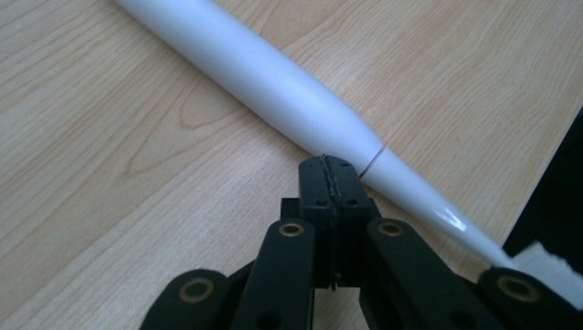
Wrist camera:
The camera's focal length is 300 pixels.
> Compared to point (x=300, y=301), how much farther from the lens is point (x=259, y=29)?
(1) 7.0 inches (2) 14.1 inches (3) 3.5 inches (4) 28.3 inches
3
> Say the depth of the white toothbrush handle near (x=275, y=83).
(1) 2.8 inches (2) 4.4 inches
2
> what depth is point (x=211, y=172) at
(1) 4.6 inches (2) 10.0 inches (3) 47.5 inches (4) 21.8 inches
1
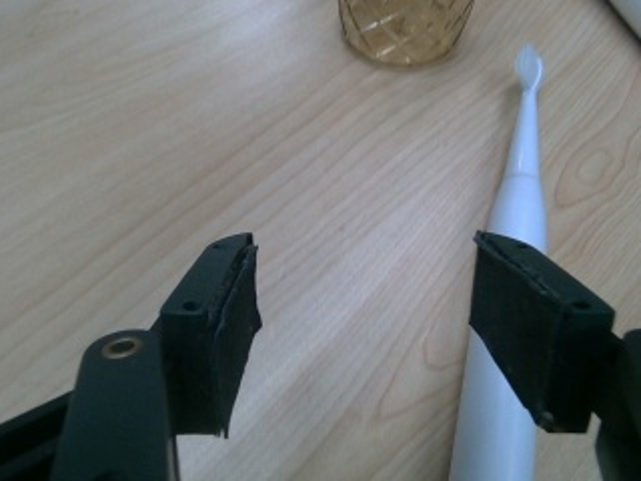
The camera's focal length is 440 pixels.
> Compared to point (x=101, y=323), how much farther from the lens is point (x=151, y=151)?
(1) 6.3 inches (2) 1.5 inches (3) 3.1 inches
2
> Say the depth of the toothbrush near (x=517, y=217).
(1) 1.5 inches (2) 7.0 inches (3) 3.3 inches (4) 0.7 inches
2
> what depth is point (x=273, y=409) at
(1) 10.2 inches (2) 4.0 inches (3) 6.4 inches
3
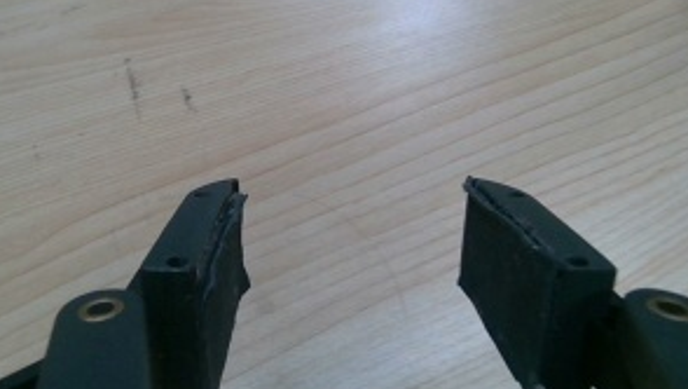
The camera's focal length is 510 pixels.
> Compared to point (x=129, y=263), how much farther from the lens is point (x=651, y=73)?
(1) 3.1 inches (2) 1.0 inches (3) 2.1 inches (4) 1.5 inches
3
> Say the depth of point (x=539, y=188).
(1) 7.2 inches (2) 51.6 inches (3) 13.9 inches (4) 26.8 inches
1
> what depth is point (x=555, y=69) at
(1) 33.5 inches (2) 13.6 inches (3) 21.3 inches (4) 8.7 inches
4
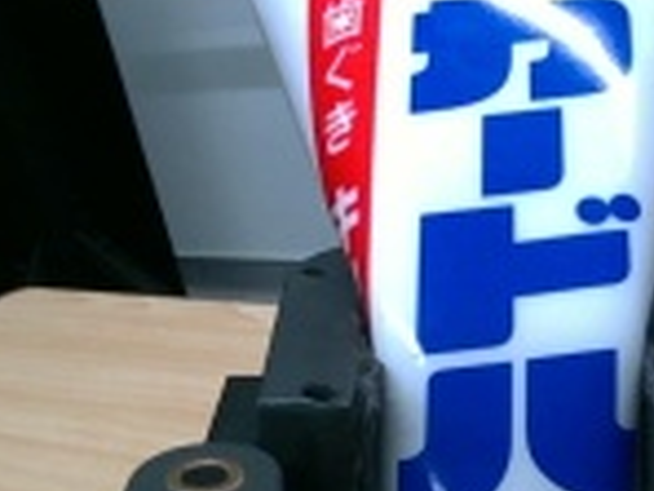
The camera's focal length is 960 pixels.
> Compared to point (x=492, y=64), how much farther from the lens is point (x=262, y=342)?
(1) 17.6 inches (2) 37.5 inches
1
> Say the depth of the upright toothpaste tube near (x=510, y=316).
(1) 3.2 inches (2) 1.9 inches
1
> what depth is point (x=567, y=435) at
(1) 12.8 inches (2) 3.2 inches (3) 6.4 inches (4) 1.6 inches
2
